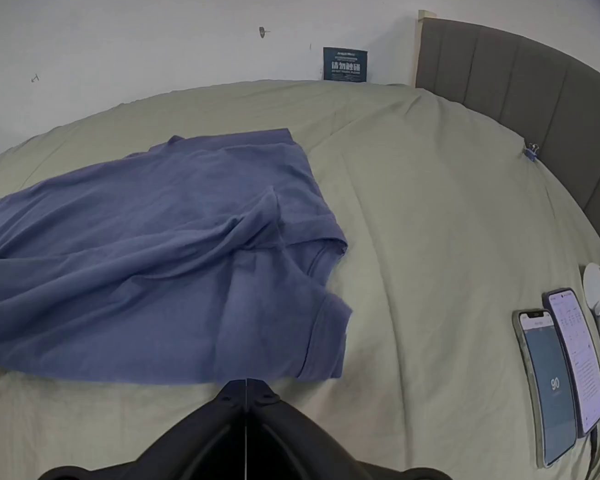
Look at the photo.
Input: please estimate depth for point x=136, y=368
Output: 0.132m.
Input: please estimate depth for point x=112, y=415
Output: 0.107m.
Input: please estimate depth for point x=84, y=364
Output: 0.125m.
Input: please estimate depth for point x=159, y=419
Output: 0.114m.
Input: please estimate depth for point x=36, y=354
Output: 0.116m.
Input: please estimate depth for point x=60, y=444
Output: 0.080m.
